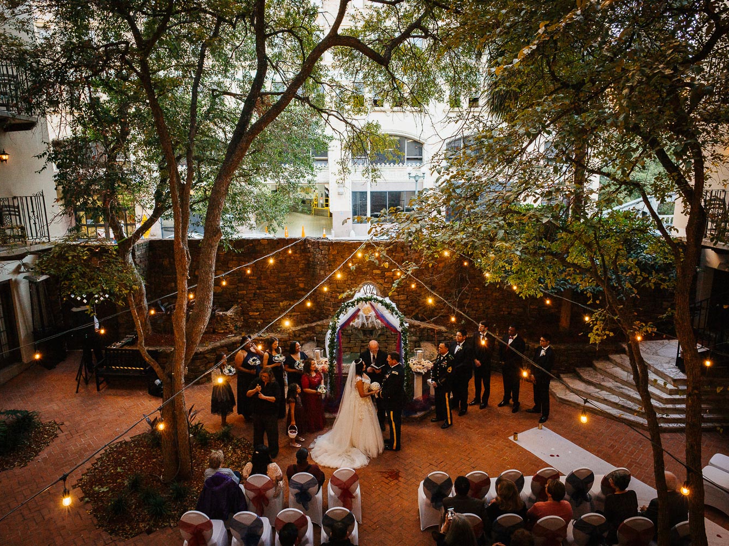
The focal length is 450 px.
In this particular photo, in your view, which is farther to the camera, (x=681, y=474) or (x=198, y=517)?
(x=681, y=474)

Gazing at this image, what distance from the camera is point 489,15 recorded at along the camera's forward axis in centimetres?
562

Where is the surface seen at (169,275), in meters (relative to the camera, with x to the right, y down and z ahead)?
(-6.15, 0.10, 14.05)

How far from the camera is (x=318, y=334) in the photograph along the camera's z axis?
1255 centimetres

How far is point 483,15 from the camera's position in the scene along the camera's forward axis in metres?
5.73

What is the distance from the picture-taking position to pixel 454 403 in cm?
919

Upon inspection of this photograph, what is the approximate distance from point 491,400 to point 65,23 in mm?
10679

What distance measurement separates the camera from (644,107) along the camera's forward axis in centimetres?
387

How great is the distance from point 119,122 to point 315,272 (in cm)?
686

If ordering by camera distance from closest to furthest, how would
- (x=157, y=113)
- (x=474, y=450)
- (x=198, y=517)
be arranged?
1. (x=198, y=517)
2. (x=157, y=113)
3. (x=474, y=450)

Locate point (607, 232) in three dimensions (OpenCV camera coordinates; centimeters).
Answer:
(335, -56, 617)

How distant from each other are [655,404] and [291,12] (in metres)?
10.2

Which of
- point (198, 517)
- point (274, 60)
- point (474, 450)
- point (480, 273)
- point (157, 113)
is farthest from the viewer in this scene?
point (480, 273)

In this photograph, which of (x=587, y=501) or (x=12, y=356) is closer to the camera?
(x=587, y=501)

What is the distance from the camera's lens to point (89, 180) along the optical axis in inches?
339

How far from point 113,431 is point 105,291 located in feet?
13.6

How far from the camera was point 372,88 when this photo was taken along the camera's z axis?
9.00 m

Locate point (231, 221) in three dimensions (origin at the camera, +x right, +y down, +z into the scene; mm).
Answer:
(-3365, -1302, 11256)

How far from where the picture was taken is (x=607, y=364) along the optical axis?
10324 mm

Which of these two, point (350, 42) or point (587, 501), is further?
point (350, 42)

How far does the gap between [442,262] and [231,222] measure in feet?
19.4

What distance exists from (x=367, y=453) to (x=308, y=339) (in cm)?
536

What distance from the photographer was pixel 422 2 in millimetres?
7129
